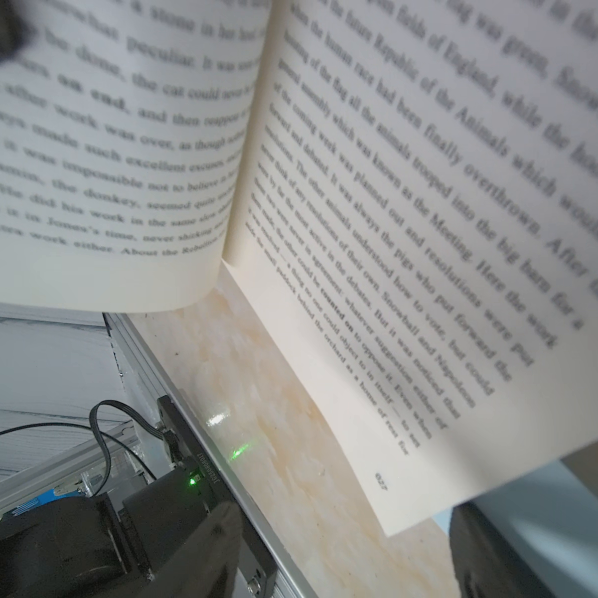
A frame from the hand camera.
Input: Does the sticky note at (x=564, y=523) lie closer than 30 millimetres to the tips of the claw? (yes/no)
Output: No.
